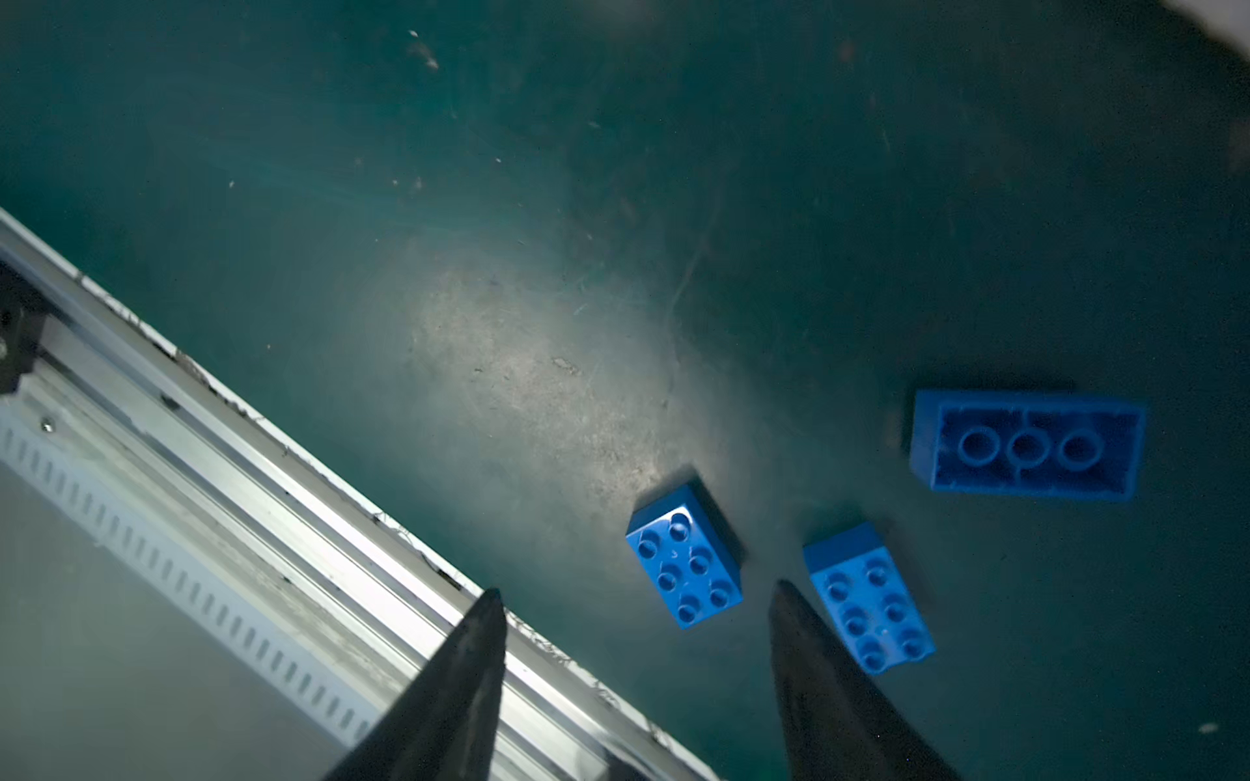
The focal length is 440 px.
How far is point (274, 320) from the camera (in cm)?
23.0
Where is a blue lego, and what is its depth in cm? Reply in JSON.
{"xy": [857, 581], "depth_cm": 17.8}
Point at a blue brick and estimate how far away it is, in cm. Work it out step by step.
Pixel: (991, 443)
Endpoints: (1024, 495), (1030, 393)
Size in pixels = sqrt((1030 - 1024)**2 + (495 - 393)**2) = 102 px
Actual size ~ 3.6 cm
Distance from the camera = focal length * actual size / size in pixels = 440 * 3.6 / 102 = 15.5 cm
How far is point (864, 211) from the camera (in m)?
0.172
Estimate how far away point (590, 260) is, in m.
0.194
